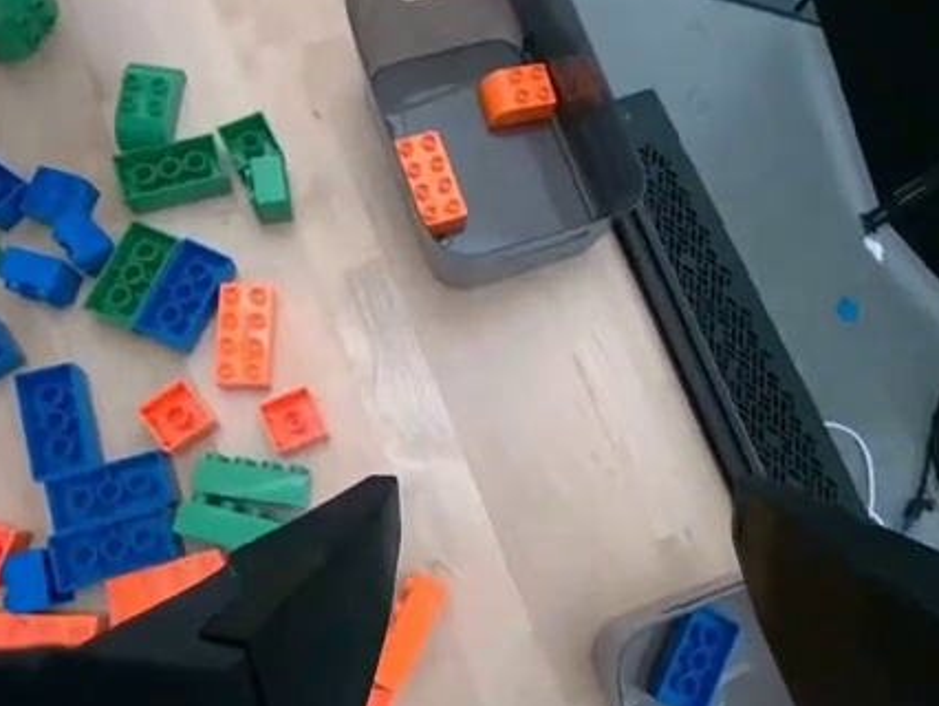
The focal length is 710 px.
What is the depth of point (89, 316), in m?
0.44
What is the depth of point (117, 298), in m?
0.43
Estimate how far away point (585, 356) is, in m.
0.48
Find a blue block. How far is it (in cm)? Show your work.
Pixel: (691, 660)
Opposite edges: (664, 644), (722, 671)
Apparent size = sqrt((722 - 664)^2 + (671 - 644)^2) = 64 px
True size ≈ 3.8 cm
Distance from the camera = focal length * true size / apparent size = 710 * 3.8 / 64 = 42.2 cm
